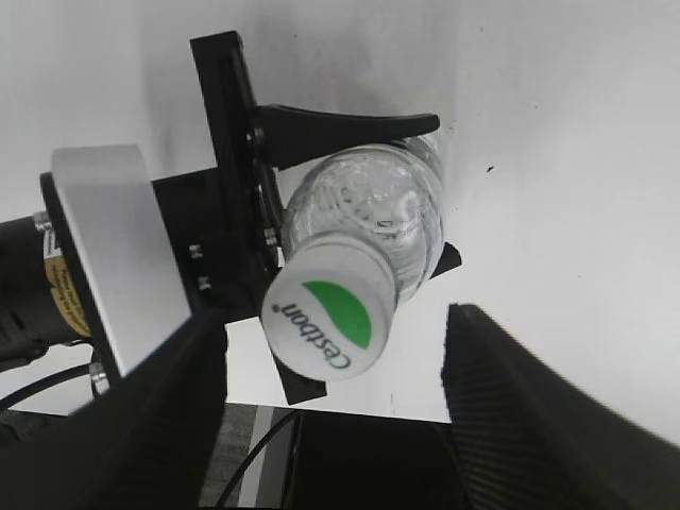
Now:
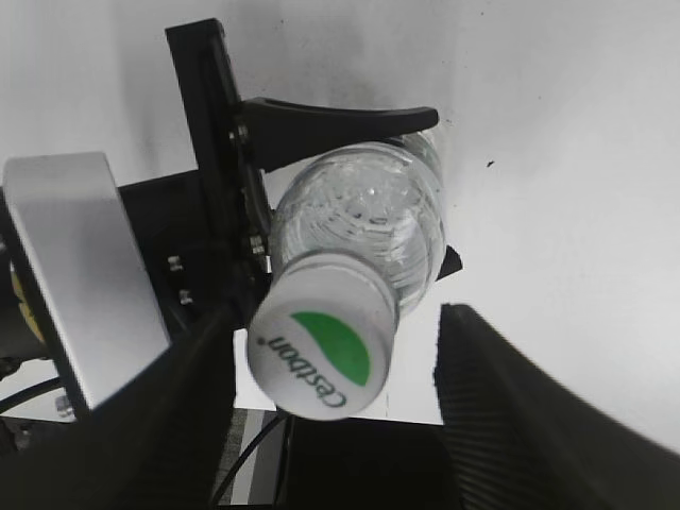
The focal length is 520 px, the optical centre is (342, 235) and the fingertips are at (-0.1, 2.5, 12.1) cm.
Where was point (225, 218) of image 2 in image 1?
[241, 212]
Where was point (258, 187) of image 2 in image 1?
[272, 185]
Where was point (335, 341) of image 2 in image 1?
[341, 307]
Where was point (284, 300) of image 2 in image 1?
[296, 271]
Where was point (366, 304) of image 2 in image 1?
[368, 275]
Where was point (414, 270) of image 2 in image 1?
[415, 265]
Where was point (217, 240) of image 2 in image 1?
[233, 231]
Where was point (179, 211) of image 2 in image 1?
[199, 204]
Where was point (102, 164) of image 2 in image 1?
[137, 156]
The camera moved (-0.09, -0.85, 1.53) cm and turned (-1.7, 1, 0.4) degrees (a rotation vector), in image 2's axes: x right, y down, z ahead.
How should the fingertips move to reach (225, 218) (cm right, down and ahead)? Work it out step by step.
In image 1: (241, 212)
Lens distortion: small
With the camera's turn undone = (241, 212) rotated by (1.7, -1, -0.4) degrees = (231, 197)
Parallax in y = 197 - 218 = -21 px
Pixels from centre = 197 - 235 = -38 px
Depth = (focal length × move down - pixels from centre × move ahead) / parallax = (520 × (-0.85) - (-38) × 1.53) / (-21) = (-442 - (-58.14)) / (-21) = -383.86 / (-21) = 18.3 cm
Right of the camera = (x - centre x) × depth / focal length = (225 - 342) × 18.3 / 520 = -4.1 cm
Down from the camera = (y - centre y) × depth / focal length = (218 - 235) × 18.3 / 520 = -0.6 cm
From the fingertips = (right, down, depth) - fingertips = (-4.1, -0.6, 18.3) - (-0.1, 2.5, 12.1) = (-4.0, -3.1, 6.2) cm
If I closed now, would that point be between the fingertips? no
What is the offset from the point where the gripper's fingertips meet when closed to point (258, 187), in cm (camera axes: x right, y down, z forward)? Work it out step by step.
In image 1: (272, 185)
Lens distortion: small
With the camera's turn undone = (272, 185) rotated by (1.7, -1, -0.4) degrees = (262, 170)
Parallax in y = 170 - 187 = -17 px
Pixels from centre = 170 - 235 = -65 px
Depth = (focal length × move down - pixels from centre × move ahead) / parallax = (520 × (-0.85) - (-65) × 1.53) / (-17) = (-442 - (-99.45)) / (-17) = -342.55 / (-17) = 20.2 cm
Right of the camera = (x - centre x) × depth / focal length = (258 - 342) × 20.2 / 520 = -3.3 cm
Down from the camera = (y - centre y) × depth / focal length = (187 - 235) × 20.2 / 520 = -1.9 cm
From the fingertips = (right, down, depth) - fingertips = (-3.3, -1.9, 20.2) - (-0.1, 2.5, 12.1) = (-3.2, -4.4, 8.1) cm
If I closed now, would that point be between the fingertips? no
